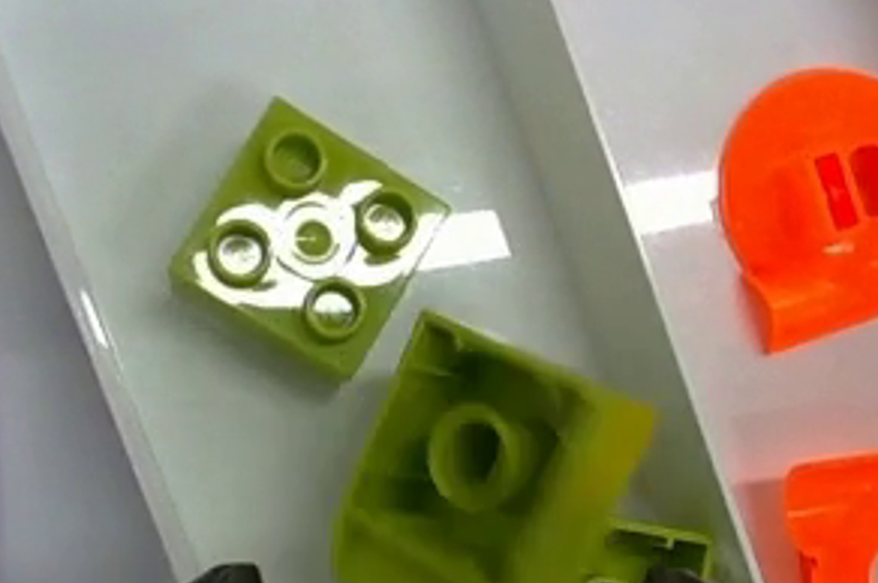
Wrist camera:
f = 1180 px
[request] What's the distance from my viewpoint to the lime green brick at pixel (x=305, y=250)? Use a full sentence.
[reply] The distance between the camera and the lime green brick at pixel (x=305, y=250) comes out to 175 mm.
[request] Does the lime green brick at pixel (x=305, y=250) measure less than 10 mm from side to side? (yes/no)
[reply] No.
